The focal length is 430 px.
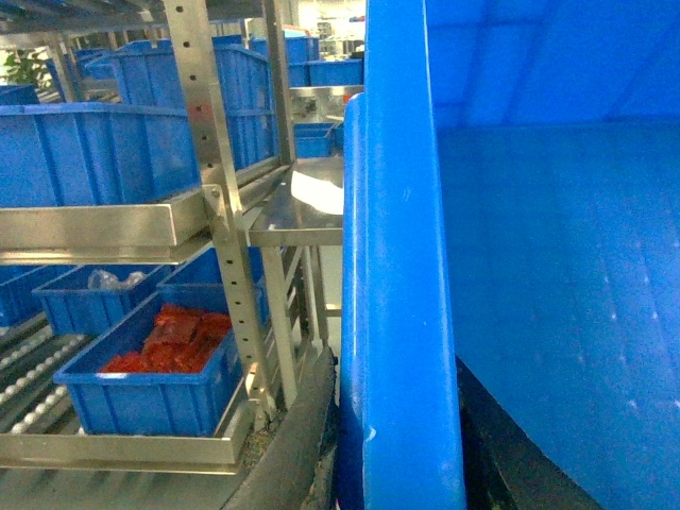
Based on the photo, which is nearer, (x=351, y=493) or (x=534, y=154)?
(x=351, y=493)

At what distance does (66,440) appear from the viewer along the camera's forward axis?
998mm

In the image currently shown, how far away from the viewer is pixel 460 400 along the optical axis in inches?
3.27

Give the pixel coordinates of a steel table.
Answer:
(302, 207)

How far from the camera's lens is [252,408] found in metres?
1.049

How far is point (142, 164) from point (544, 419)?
0.756 m

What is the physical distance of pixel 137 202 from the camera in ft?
2.454

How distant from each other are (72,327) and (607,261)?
5.550 feet

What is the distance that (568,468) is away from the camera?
201 mm

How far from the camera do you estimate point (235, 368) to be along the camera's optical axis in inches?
43.16

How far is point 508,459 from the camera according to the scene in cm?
6.8

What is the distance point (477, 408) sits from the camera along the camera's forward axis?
80 millimetres

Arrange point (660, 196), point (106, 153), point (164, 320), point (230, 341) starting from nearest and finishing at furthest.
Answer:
point (660, 196) → point (106, 153) → point (230, 341) → point (164, 320)

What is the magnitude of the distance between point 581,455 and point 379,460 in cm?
19.6

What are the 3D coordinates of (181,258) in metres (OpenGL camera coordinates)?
(-0.294, 0.010, -0.745)

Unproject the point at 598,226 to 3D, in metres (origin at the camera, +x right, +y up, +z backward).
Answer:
(0.147, 0.023, -0.254)

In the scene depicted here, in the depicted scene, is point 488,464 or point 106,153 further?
point 106,153

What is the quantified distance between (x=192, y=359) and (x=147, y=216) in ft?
2.060
